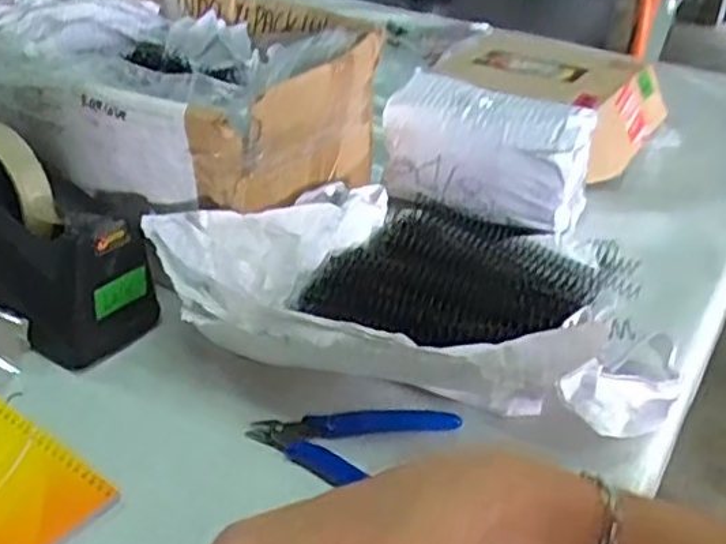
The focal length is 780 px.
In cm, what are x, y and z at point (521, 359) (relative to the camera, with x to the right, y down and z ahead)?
(8.1, 4.5, 40.6)

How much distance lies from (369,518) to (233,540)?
45 mm

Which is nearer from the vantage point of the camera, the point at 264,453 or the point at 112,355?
the point at 264,453

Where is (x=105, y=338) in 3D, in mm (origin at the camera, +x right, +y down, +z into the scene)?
(-172, 45, 512)

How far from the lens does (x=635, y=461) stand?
0.482 m

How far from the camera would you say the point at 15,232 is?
0.503 metres

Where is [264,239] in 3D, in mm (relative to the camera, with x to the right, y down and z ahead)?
(-69, -23, 541)

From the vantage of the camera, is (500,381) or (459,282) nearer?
(500,381)

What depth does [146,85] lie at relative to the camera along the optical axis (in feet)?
1.755

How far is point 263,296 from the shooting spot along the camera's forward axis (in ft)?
1.487

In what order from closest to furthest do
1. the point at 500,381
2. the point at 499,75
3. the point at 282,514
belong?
1. the point at 282,514
2. the point at 500,381
3. the point at 499,75

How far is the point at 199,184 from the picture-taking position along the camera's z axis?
514mm

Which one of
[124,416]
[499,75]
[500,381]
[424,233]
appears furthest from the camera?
[499,75]

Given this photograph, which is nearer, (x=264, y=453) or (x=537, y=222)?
(x=264, y=453)

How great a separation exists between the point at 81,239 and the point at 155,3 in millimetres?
390

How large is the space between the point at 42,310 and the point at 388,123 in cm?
35.2

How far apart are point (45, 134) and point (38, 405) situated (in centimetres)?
20.8

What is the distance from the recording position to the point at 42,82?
0.523 meters

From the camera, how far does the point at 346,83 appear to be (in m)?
0.605

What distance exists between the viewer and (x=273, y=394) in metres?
0.493

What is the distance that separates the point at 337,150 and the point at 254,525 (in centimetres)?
41.3

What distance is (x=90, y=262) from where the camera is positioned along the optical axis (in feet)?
1.560

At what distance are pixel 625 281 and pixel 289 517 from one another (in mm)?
475
